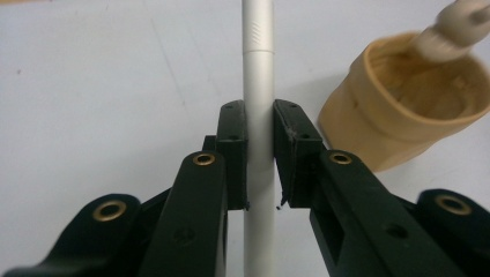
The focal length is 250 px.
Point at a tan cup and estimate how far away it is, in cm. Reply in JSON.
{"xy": [386, 114], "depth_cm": 13.0}
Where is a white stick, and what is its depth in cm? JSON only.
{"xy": [260, 55], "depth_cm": 10.8}
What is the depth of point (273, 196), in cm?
11.4
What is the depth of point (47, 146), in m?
0.170
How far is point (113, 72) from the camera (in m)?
0.205
